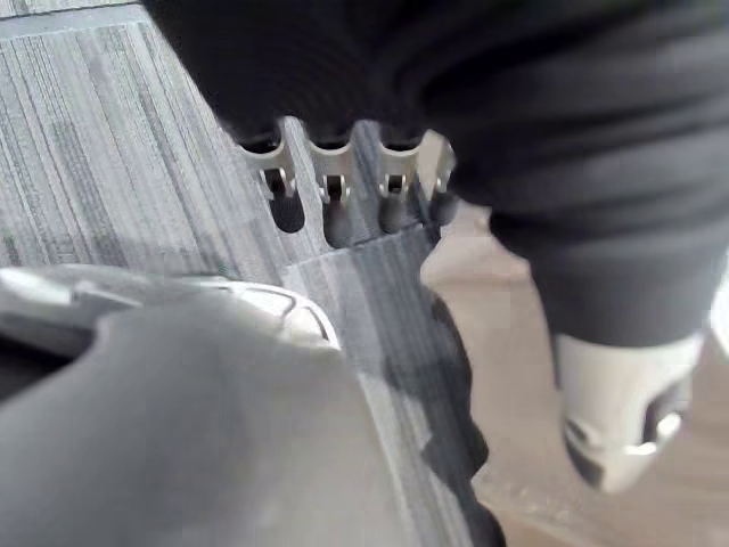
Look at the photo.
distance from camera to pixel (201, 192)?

21.8 inches

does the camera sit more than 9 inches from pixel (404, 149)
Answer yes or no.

No

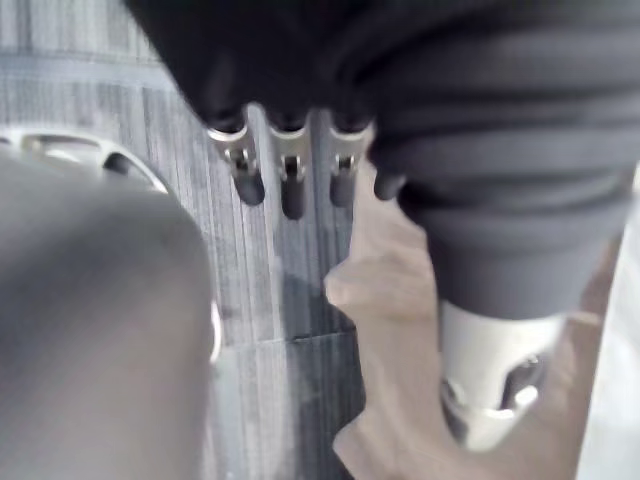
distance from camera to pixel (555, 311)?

2.8 inches

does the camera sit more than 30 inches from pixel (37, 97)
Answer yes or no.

No

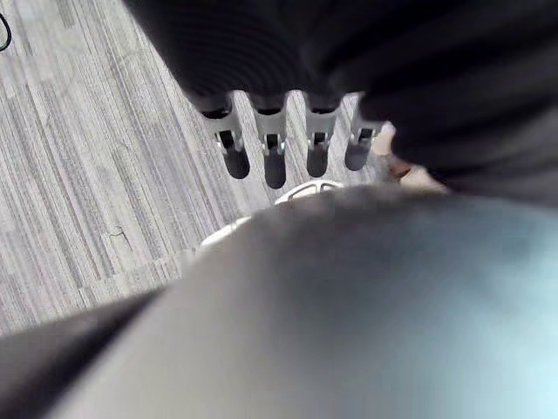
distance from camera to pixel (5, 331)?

25.7 inches

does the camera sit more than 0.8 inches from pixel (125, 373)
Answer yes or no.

Yes

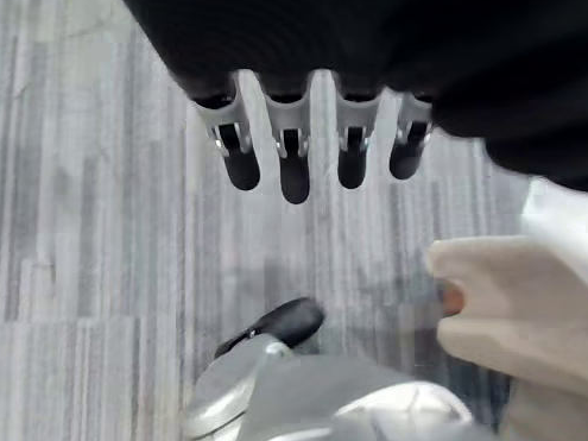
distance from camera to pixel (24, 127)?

26.6 inches

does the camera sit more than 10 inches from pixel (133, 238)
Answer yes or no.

Yes

